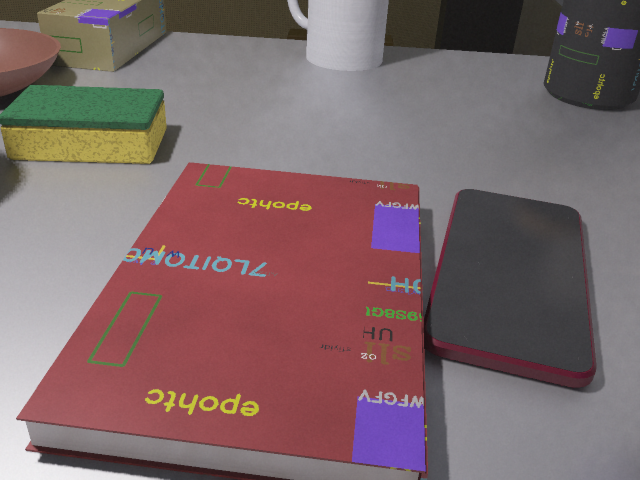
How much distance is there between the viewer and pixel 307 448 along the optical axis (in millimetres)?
210

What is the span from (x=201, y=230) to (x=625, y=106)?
0.413 metres

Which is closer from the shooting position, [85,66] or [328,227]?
[328,227]

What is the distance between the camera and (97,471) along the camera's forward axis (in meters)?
0.218

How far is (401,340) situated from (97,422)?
11.7cm

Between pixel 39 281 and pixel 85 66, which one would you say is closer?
pixel 39 281

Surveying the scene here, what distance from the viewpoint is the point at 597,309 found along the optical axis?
309mm

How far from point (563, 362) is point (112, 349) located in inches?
7.12

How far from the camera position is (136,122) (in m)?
0.398

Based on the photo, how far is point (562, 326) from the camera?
11.15 inches

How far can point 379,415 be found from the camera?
223mm

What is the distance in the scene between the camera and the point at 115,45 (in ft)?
1.836

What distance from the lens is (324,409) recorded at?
0.225 metres

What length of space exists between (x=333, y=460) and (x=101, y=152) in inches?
10.95

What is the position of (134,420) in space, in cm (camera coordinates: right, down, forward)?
(-6.3, 6.1, 21.6)

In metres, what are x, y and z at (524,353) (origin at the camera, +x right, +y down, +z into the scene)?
(0.085, 0.047, 0.267)

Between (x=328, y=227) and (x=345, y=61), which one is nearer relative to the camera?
(x=328, y=227)
